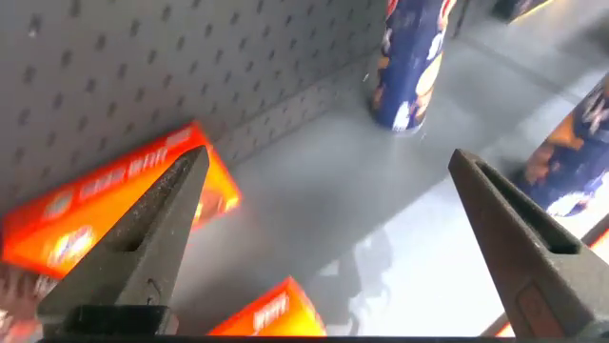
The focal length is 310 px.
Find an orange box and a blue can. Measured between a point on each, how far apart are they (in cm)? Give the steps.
Orange box: at (53, 228), depth: about 24.3 cm
Blue can: at (417, 17), depth: about 25.6 cm
Difference in the image plane: about 33.6 cm
Depth difference = 25.6 - 24.3 = 1.3 cm
Total distance = sqrt(difference in the image plane^2 + depth difference^2) = sqrt(33.6^2 + 1.3^2) = 33.6 cm
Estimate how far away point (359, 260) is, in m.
0.304
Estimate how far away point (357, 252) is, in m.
0.309
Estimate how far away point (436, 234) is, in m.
0.313
